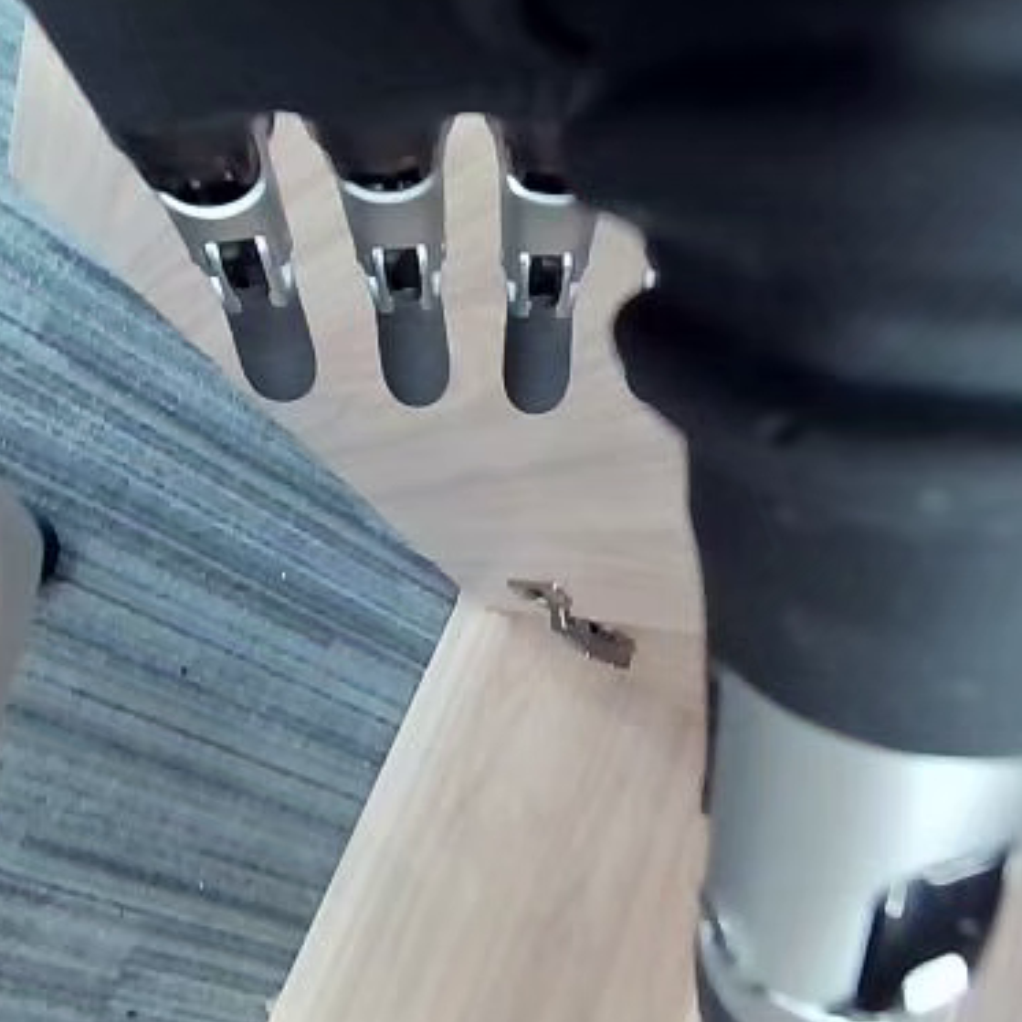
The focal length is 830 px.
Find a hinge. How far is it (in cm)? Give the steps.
Position in the image: (598, 642)
Edge pixels: (514, 581), (631, 662)
Apparent size = √((631 - 514)² + (662 - 581)²) = 142 px
Physical size ≈ 10.1 cm
Distance = focal length × physical size / apparent size = 830 × 10.1 / 142 = 59.0 cm
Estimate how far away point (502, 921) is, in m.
0.656
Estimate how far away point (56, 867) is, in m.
0.552
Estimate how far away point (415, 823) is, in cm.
63.0
